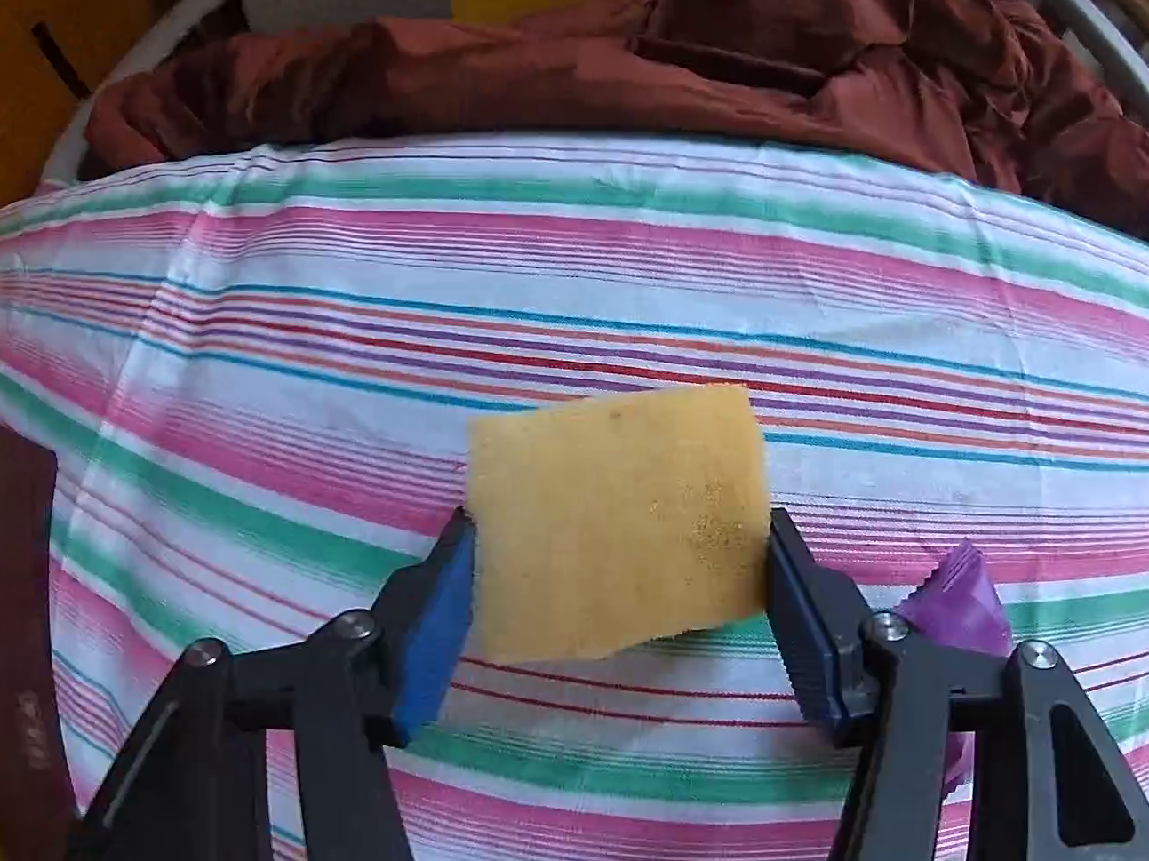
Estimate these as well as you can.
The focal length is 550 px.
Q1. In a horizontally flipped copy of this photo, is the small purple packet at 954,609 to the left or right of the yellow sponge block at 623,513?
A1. left

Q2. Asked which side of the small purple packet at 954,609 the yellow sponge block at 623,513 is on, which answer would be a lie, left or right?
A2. right

